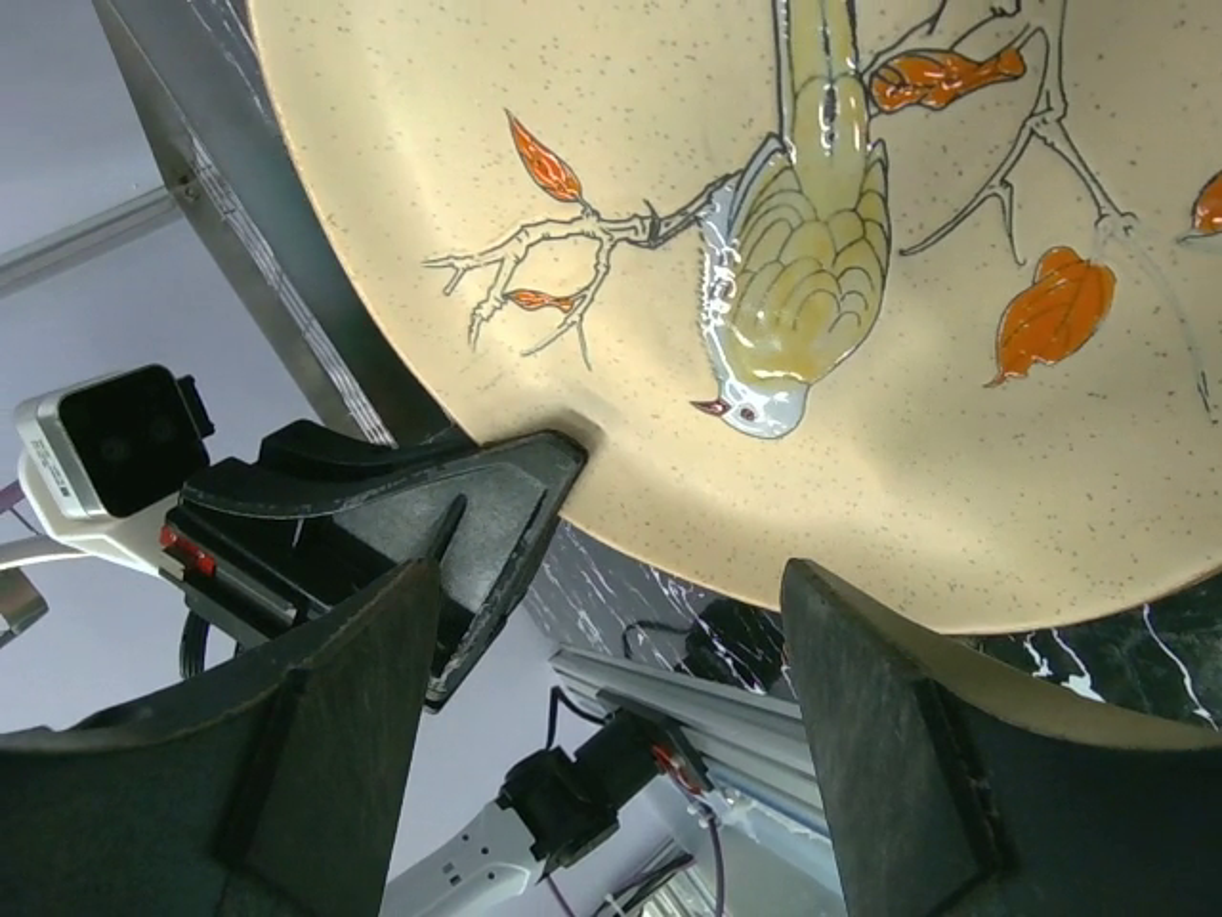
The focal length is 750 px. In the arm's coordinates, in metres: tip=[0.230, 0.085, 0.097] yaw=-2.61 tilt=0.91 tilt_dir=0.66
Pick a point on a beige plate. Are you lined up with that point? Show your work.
Beige plate: at (881, 472)
Spot straight below the gripper: (775, 446)
Gap right in the image ≈ 0.019 m
Gap up in the image ≈ 0.001 m
Image right, in the arm's axes = (cos(yaw), sin(yaw)) = (cos(-2.61), sin(-2.61)) = (-0.862, -0.507)
Image up, in the arm's axes = (-sin(yaw), cos(yaw)) = (0.507, -0.862)
Move = gap right × image right + gap up × image up = 0.019 × (-0.862, -0.507) + 0.001 × (0.507, -0.862) = (-0.016, -0.010) m
Target = tip + move = (0.230, 0.085) + (-0.016, -0.010) = (0.214, 0.075) m
Length of the move = √((-0.016)² + (-0.010)²) = 0.019 m
Lined up (within 0.02 m)? 0.019 < 0.02, so yes
